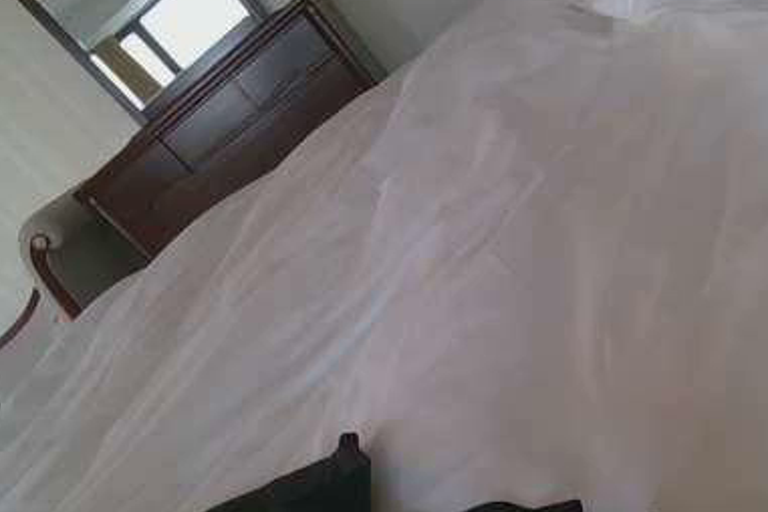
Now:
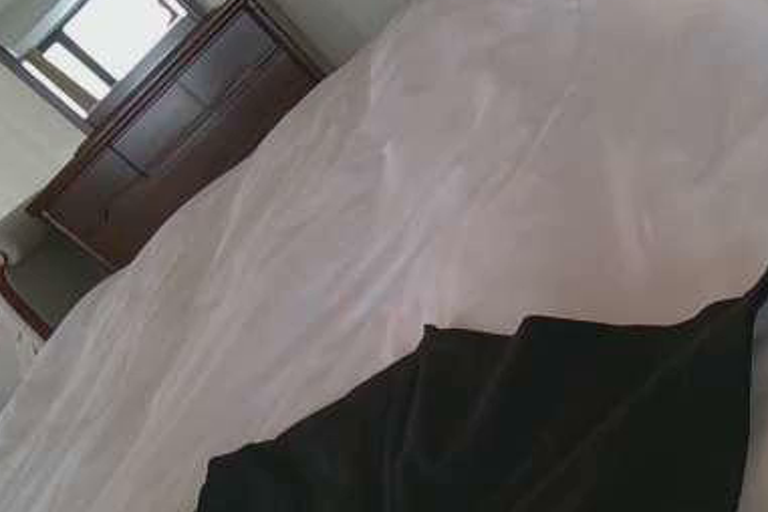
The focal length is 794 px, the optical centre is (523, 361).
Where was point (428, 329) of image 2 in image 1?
[343, 440]
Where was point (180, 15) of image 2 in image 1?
[244, 14]
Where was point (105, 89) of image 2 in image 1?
[169, 81]
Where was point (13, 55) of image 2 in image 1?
[81, 46]
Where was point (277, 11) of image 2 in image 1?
[336, 17]
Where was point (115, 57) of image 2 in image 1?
[182, 50]
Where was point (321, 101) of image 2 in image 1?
[349, 118]
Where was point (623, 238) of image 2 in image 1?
[573, 363]
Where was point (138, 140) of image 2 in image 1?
[188, 135]
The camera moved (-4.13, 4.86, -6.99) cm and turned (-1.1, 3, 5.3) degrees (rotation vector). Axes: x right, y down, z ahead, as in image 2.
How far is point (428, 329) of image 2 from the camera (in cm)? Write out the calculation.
Same point in image 1: (343, 440)
Lens distortion: small
With the camera's turn undone = (343, 440) rotated by (1.1, -3, -5.3) degrees = (307, 444)
Parallax in x = 307 - 428 = -121 px
Pixels from centre = 307 - 523 = -216 px
Depth = (focal length · move right - pixels from centre · move ahead) / parallax = (794 · (-4.13) - (-216) · (-6.99)) / (-121) = (-3279.22 - 1509.84) / (-121) = -4789.06 / (-121) = 39.6 cm
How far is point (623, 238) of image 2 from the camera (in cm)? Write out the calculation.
Same point in image 1: (573, 363)
Lens distortion: small
With the camera's turn undone = (573, 363) rotated by (1.1, -3, -5.3) degrees = (531, 345)
Parallax in y = 345 - 238 = 107 px
Pixels from centre = 345 - 361 = -16 px
Depth = (focal length · move down - pixels from centre · move ahead) / parallax = (794 · 4.86 - (-16) · (-6.99)) / 107 = (3858.84 - 111.84) / 107 = 3747 / 107 = 35.0 cm
